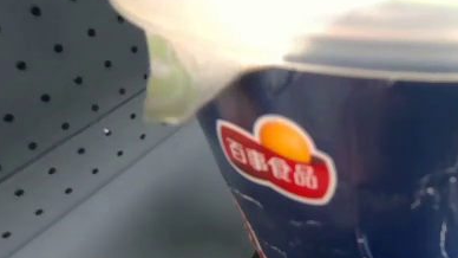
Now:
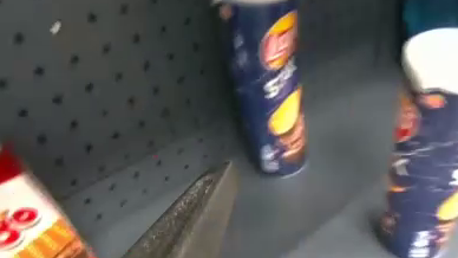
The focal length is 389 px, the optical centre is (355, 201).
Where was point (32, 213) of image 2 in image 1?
out of view
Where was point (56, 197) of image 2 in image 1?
out of view
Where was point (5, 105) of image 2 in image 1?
out of view
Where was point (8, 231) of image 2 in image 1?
out of view
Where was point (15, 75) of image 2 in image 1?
out of view
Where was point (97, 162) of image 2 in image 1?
out of view
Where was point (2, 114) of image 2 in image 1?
out of view
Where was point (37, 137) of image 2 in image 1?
out of view
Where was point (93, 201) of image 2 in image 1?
out of view
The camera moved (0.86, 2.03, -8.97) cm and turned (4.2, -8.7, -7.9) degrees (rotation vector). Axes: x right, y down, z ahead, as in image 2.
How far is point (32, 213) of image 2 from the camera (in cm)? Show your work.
Match in image 1: out of view, so can't triangulate
Estimated depth ≈ 29.6 cm
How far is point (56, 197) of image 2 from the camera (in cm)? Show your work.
Match in image 1: out of view, so can't triangulate
Estimated depth ≈ 36.3 cm
